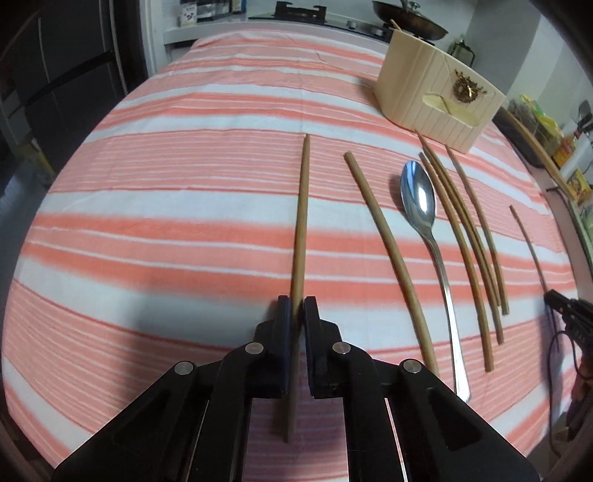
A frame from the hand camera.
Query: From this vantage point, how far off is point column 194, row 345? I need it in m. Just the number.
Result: 0.107
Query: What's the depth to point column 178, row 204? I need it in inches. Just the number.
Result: 5.8
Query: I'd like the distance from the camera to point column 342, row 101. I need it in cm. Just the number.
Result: 25.4
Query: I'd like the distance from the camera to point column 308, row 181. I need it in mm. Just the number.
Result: 173
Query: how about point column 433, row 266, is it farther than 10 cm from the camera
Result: yes
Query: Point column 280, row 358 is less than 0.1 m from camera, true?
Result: yes
